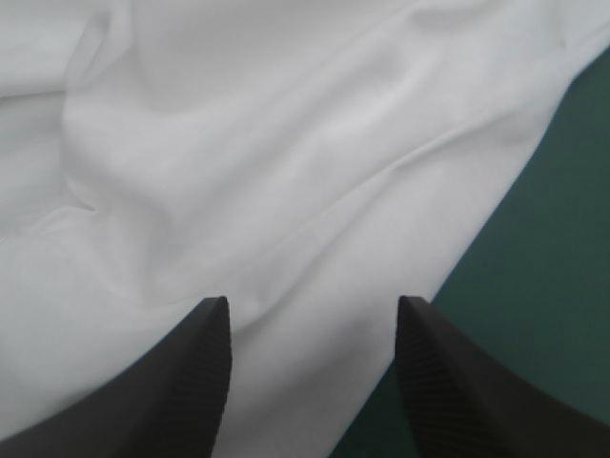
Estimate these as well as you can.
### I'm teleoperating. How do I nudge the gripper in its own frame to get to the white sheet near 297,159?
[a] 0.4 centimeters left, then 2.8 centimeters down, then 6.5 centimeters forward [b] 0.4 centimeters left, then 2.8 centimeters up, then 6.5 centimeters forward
b

